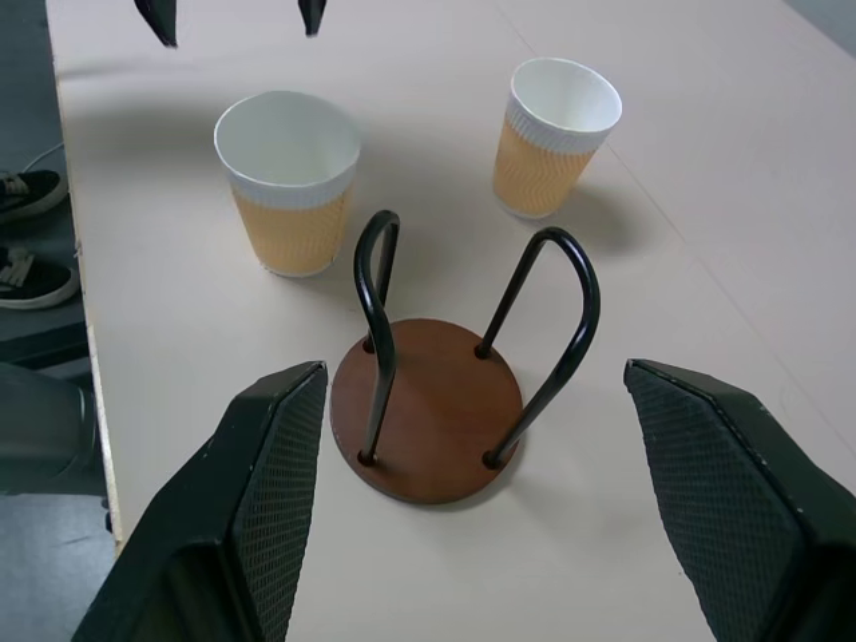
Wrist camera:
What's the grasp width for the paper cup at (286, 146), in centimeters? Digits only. 6.8
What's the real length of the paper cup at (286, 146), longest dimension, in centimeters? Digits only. 10.1
